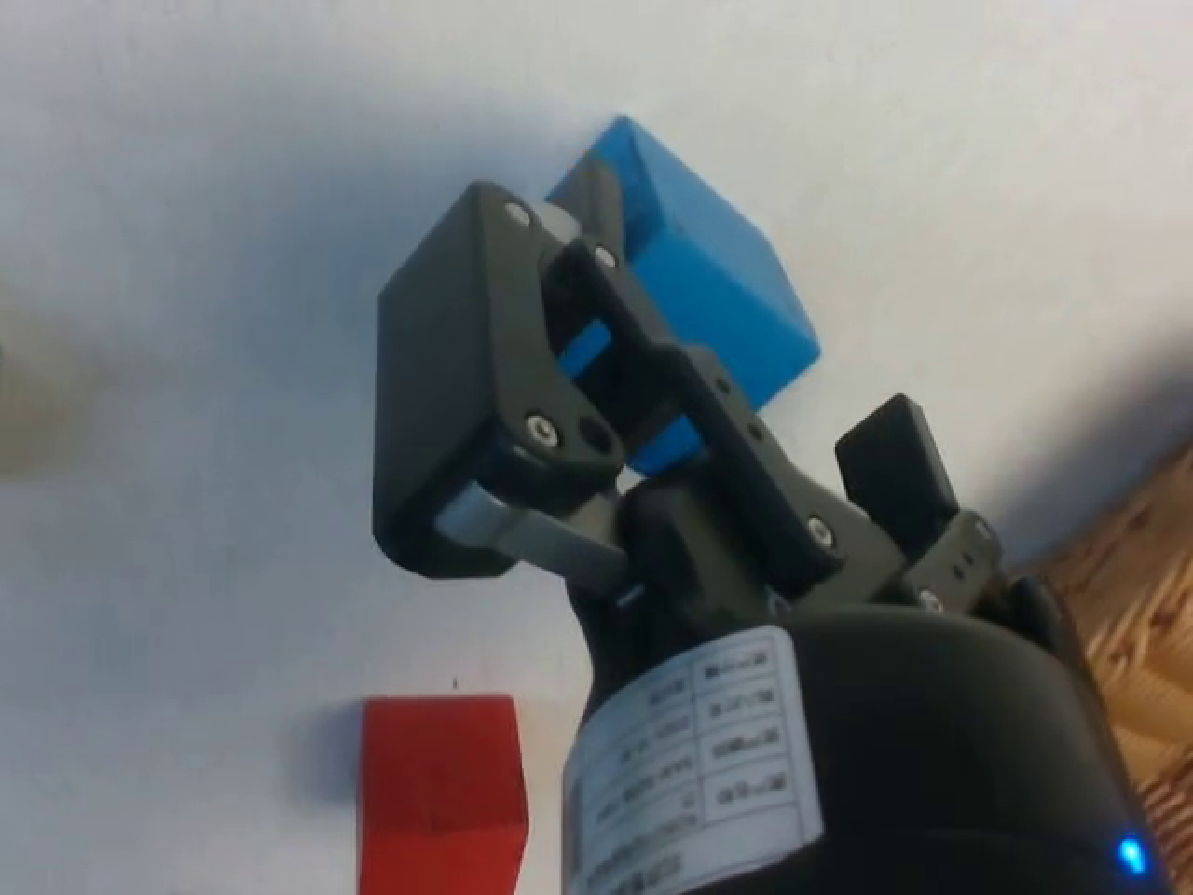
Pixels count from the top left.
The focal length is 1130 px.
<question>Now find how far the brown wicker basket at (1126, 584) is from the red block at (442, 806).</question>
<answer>They're about 20.6cm apart.</answer>
